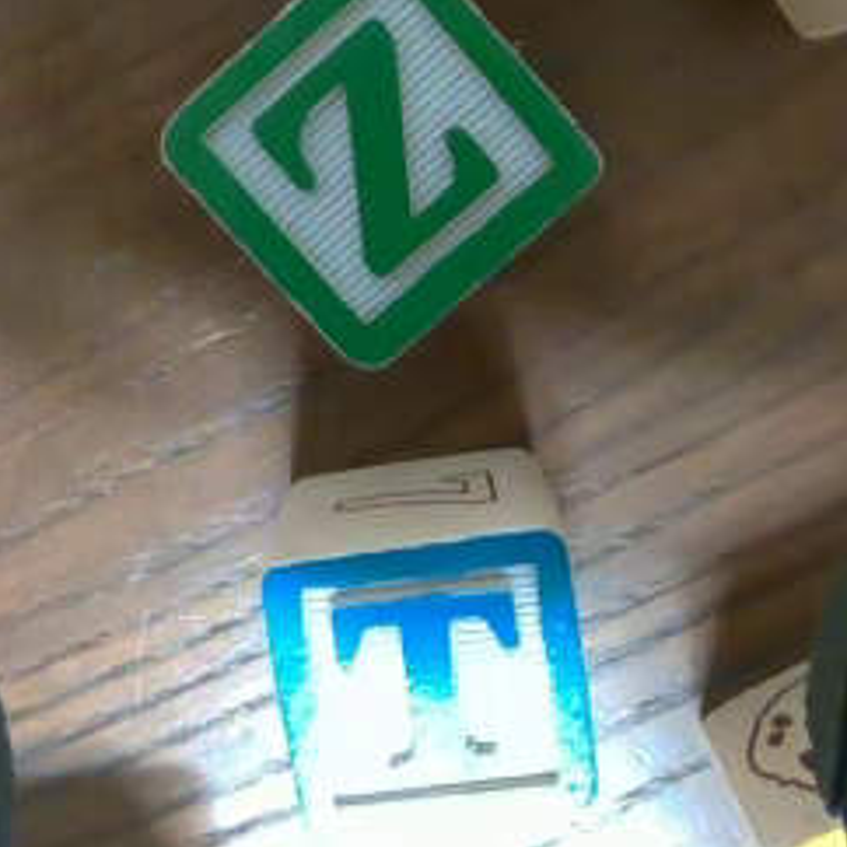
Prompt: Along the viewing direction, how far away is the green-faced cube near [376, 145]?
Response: 10.2 centimetres

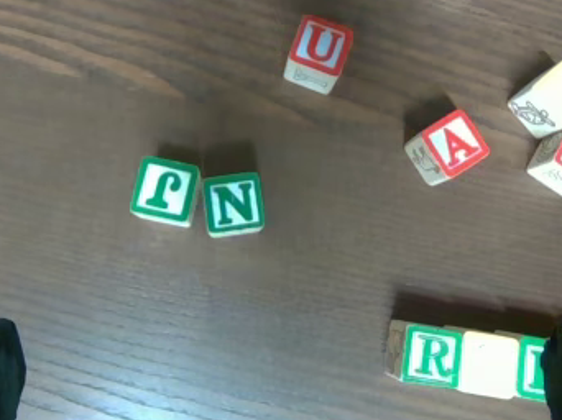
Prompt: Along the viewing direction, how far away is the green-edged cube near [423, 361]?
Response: 26.7 centimetres

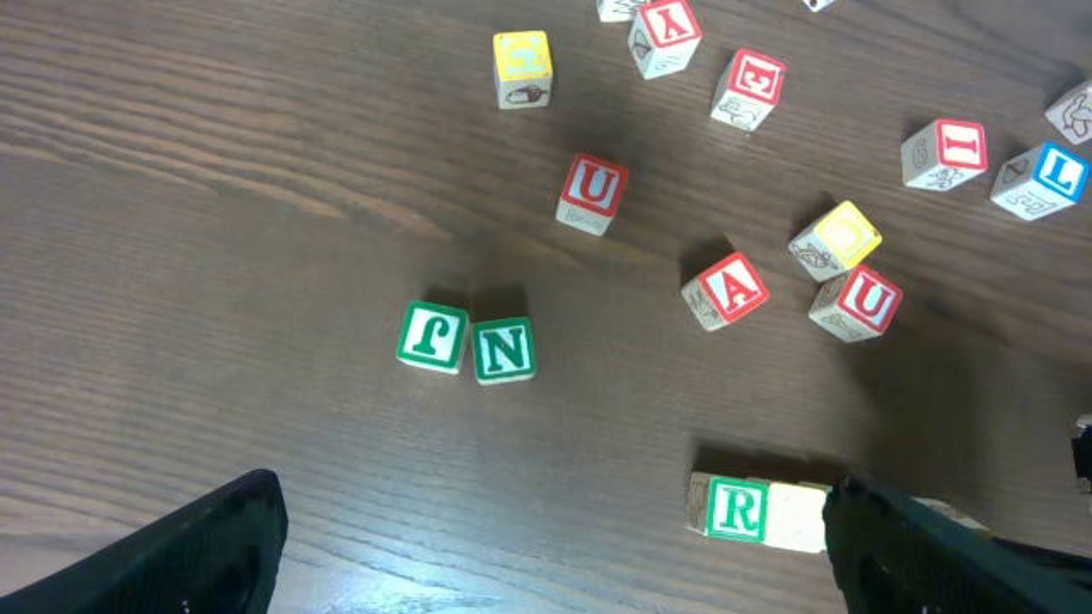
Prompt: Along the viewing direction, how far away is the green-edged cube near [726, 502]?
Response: 26.9 centimetres

